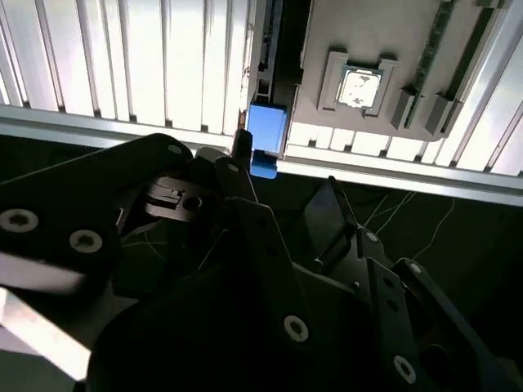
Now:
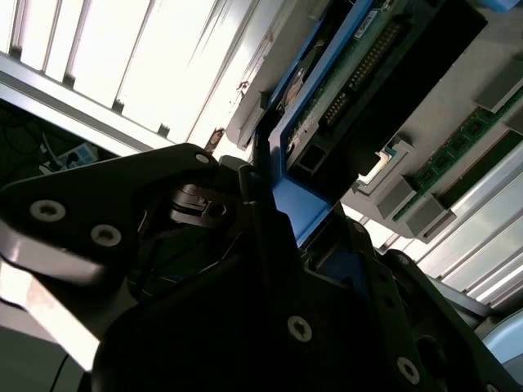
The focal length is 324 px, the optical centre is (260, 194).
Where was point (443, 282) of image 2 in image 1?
[493, 170]
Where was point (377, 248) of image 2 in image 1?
[411, 162]
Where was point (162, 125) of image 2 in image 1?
[202, 124]
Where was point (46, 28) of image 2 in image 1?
[109, 89]
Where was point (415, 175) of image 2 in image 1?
[412, 84]
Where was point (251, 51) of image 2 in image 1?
[241, 43]
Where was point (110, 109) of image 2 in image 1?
[164, 126]
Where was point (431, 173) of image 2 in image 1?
[421, 75]
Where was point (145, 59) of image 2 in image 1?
[174, 81]
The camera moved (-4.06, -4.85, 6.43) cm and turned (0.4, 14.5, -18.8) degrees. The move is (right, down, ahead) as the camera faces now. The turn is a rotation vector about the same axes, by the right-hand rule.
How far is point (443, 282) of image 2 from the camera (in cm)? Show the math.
In image 1: (493, 170)
Lens distortion: small
Corrected for the turn = (493, 170) rotated by (-0.4, -14.5, 18.8) degrees = (383, 229)
Shift in x = 383 - 443 = -60 px
Pixels from centre = 383 - 260 = 123 px
Depth = (focal length · move right - pixels from centre · move ahead) / shift = (324 · (-4.06) - 123 · 6.43) / (-60) = (-1315.44 - 790.89) / (-60) = -2106.33 / (-60) = 35.1 cm
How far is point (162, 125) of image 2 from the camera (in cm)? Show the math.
In image 1: (202, 124)
Lens distortion: small
Corrected for the turn = (202, 124) rotated by (-0.4, -14.5, 18.8) degrees = (141, 91)
Shift in y = 91 - 125 = -34 px
Pixels from centre = 91 - 194 = -103 px
Depth = (focal length · move down - pixels from centre · move ahead) / shift = (324 · (-4.85) - (-103) · 6.43) / (-34) = (-1571.4 - (-662.29)) / (-34) = -909.11 / (-34) = 26.7 cm
